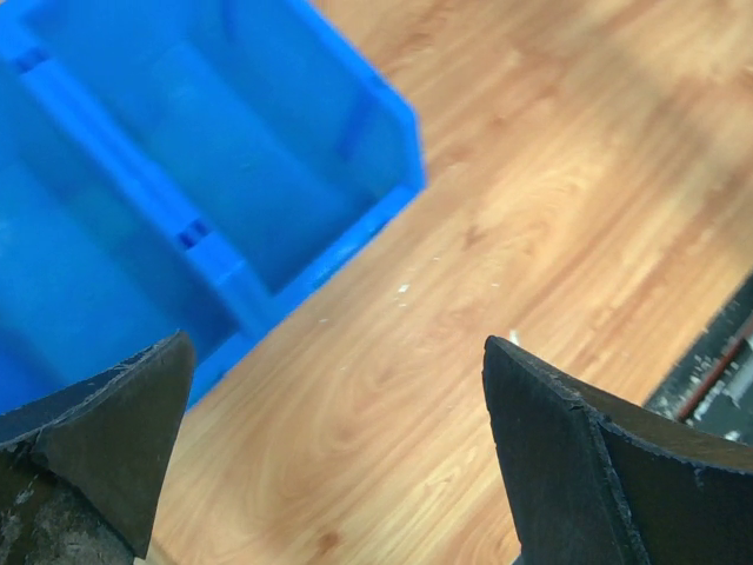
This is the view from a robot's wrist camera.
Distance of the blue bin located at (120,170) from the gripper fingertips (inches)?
7.7 inches.
